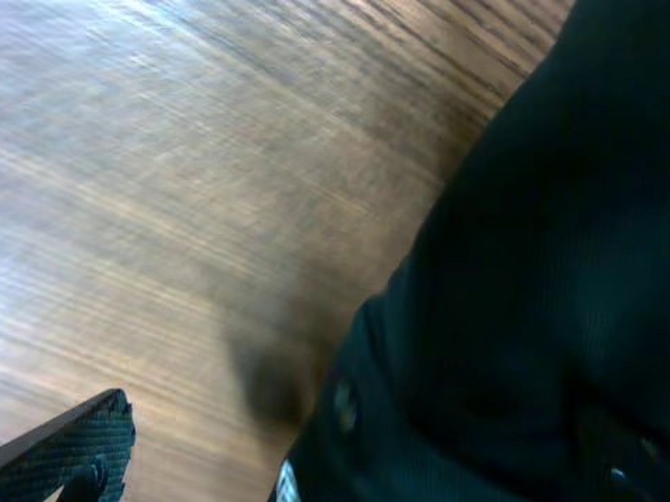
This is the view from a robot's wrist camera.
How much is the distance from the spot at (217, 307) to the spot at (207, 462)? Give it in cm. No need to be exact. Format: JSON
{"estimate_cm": 8}
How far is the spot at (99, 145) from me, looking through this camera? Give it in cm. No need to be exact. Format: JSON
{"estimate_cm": 11}
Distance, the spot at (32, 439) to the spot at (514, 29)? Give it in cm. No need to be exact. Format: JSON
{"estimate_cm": 12}
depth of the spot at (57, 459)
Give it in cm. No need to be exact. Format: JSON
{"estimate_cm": 7}
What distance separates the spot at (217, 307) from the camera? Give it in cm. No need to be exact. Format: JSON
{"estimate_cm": 13}
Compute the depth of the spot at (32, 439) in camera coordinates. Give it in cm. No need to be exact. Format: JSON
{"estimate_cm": 7}
